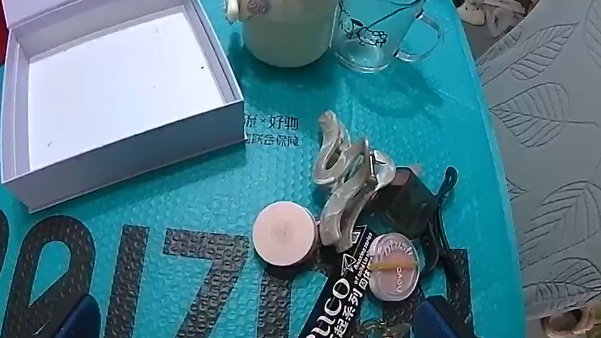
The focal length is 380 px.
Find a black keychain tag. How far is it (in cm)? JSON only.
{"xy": [327, 327], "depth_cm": 26.3}
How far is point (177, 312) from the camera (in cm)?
29.1
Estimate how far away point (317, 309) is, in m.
0.28
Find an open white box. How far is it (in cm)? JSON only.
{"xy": [125, 87], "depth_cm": 38.6}
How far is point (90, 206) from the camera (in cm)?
32.9
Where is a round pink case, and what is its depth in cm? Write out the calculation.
Position in the image: (284, 235)
Edge pixels: (282, 201), (286, 267)
Size in pixels = sqrt((286 - 282)^2 + (267 - 201)^2) = 66 px
True size: about 5.2 cm
Depth = focal length * true size / size in pixels = 380 * 5.2 / 66 = 29.9 cm
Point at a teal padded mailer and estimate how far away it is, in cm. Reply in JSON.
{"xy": [143, 262], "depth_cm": 30.8}
